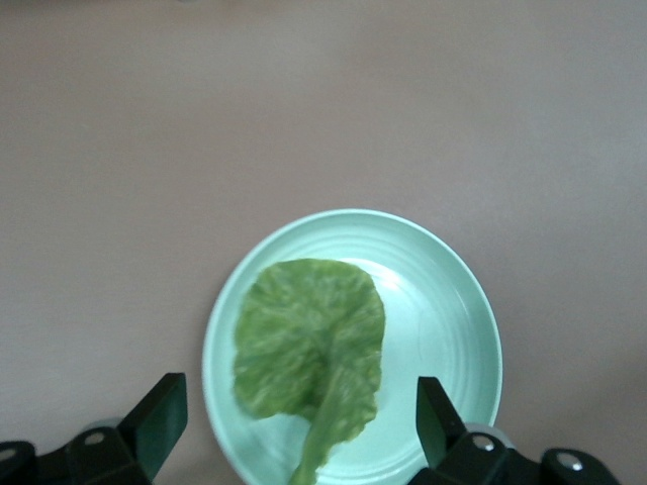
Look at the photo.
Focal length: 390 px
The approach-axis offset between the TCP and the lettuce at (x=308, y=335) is 0.092 m.
